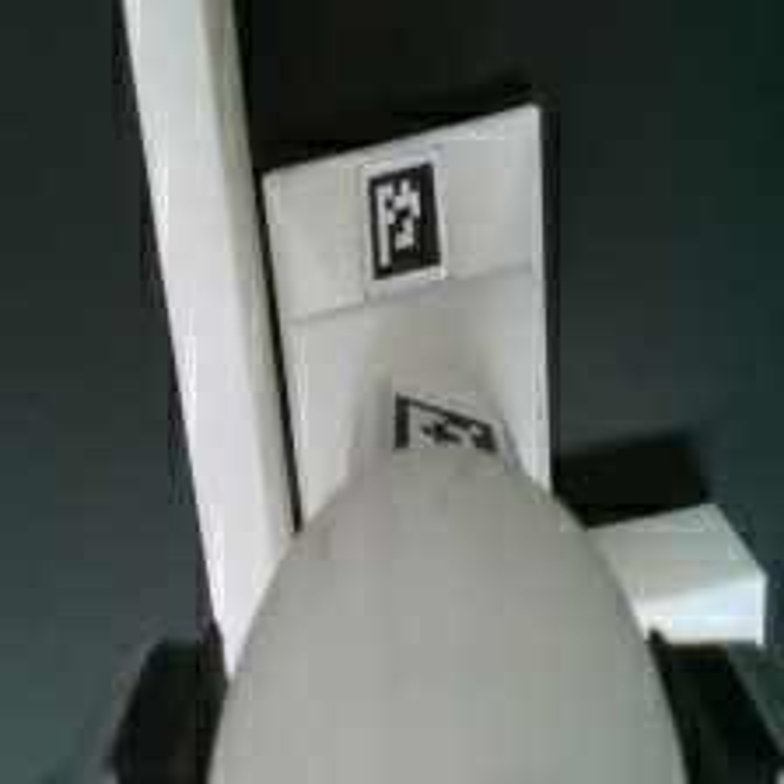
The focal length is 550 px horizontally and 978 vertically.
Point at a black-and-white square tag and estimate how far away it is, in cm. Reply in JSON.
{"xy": [400, 197], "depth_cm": 16.6}
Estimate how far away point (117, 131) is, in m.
0.176
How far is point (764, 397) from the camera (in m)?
0.193
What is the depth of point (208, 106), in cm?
14.8
